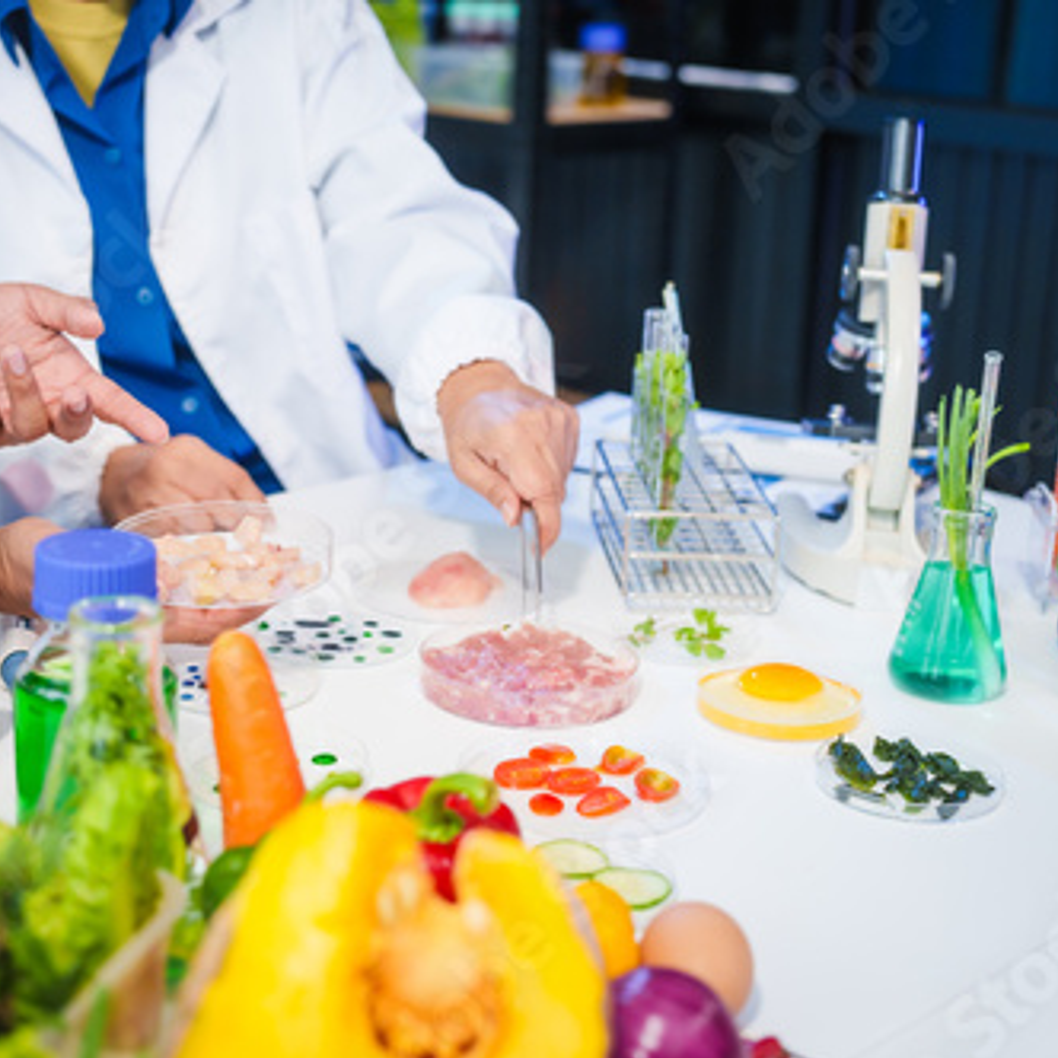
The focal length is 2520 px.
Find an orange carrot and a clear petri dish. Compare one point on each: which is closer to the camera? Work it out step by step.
Orange carrot: at (250, 740), depth ≈ 103.2 cm
Clear petri dish: at (527, 673), depth ≈ 124.9 cm
Depths: 103.2 < 124.9
Answer: orange carrot
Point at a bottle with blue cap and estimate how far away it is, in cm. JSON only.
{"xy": [52, 648], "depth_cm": 103.4}
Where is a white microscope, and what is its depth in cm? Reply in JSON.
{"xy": [893, 374], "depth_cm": 139.6}
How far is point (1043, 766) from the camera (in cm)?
120.5
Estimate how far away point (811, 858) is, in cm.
111.8
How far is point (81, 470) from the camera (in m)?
1.573
